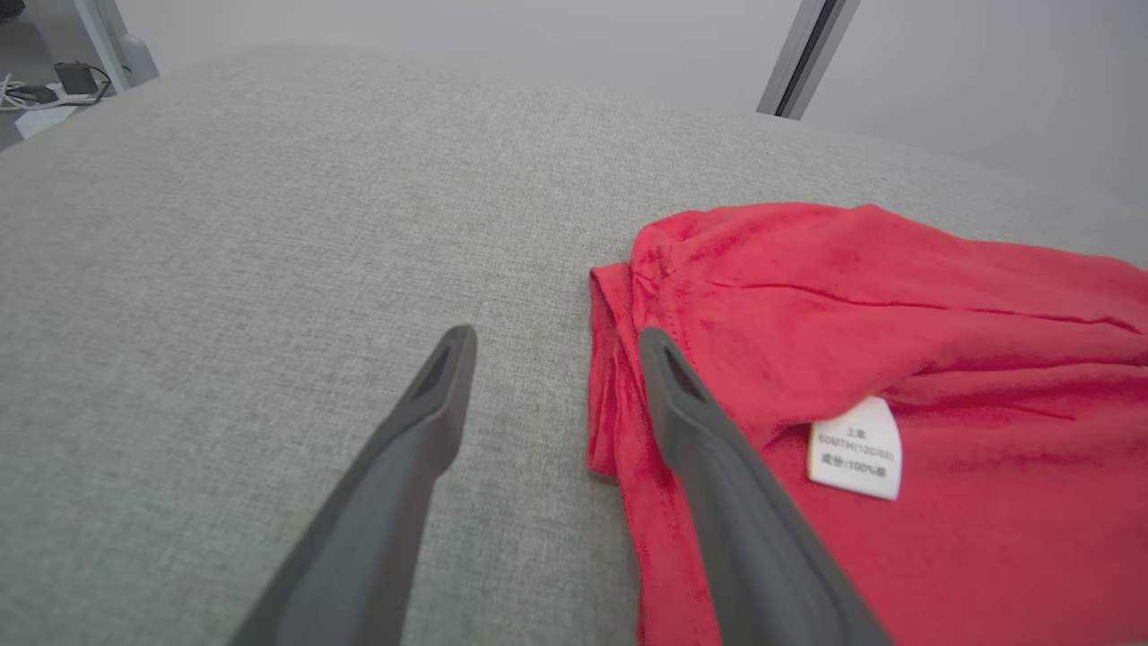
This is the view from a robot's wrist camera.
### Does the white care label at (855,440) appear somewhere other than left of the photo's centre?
yes

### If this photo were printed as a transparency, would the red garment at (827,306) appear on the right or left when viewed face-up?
right

